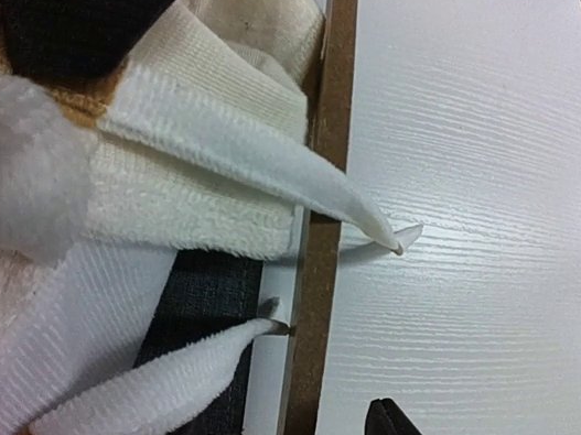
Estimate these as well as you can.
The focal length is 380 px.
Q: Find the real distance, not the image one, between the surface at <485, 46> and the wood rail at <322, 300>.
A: ~239 millimetres
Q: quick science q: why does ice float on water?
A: Ice is less dense than liquid water because its molecules spread out when it freezes.
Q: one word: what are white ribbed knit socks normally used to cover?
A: Feet
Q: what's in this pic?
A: White and cream fabric items, some dark cloth and an orange-brown patch sit to the left of a thin brown edge, with a white wood-grain-textured surface on the right.
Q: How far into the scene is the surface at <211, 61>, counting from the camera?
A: ~78 millimetres
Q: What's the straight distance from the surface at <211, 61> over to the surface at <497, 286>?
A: ~207 millimetres
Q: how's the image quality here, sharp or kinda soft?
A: It's a bit soft and grainy, with little fine detail.
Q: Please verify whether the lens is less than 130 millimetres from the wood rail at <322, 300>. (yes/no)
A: yes
